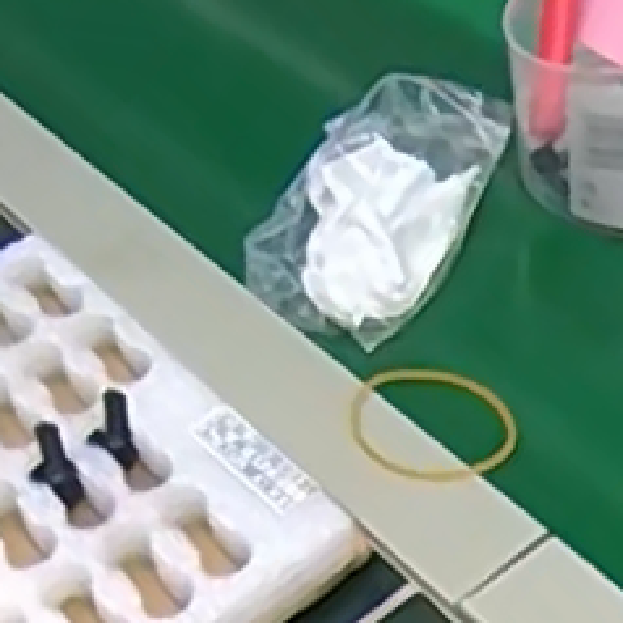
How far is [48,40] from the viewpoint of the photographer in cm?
114.4

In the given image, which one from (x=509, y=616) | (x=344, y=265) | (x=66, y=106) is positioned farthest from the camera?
(x=66, y=106)

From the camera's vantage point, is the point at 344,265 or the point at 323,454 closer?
the point at 323,454

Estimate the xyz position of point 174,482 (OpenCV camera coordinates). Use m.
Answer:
(-0.041, 0.052, 0.461)

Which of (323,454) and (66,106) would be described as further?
(66,106)

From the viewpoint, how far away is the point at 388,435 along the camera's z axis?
491mm

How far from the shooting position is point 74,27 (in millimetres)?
1135

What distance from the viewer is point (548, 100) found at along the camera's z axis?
0.559 m

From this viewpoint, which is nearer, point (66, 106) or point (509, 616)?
point (509, 616)

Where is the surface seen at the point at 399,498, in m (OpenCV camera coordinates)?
(0.028, 0.059, 0.471)

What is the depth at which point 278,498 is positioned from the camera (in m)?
0.449

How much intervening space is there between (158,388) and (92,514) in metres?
0.049

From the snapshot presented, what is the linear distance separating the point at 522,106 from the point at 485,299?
0.308 ft

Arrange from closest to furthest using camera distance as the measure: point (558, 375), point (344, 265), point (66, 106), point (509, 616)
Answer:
point (509, 616) < point (344, 265) < point (558, 375) < point (66, 106)

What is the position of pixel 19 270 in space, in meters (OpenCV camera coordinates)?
(-0.103, -0.015, 0.540)

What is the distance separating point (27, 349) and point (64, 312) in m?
0.020

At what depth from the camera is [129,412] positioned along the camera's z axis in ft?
1.569

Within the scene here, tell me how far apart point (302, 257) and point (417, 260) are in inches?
1.77

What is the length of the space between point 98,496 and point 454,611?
113 millimetres

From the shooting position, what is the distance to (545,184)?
0.581m

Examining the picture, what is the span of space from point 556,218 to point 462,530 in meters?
0.185

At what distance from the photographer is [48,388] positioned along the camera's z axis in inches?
19.71

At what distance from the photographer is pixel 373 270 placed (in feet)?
1.779
